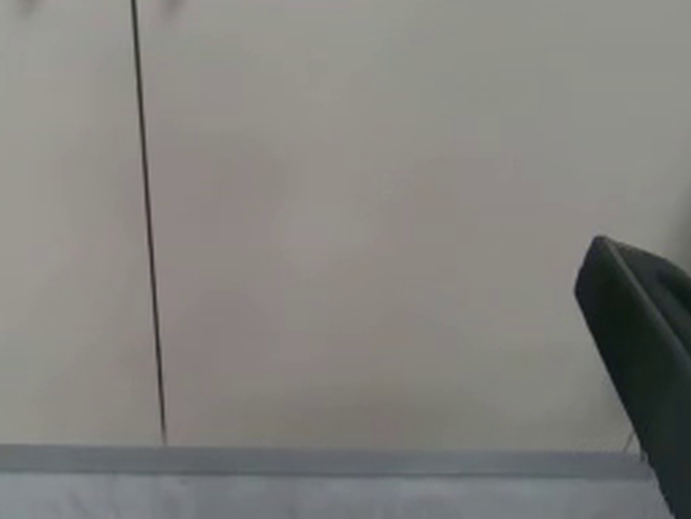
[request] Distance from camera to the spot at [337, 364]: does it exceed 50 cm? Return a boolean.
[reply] True
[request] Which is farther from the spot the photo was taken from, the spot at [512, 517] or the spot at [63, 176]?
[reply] The spot at [512, 517]
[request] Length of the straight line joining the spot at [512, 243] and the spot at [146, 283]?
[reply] About 26.5 cm
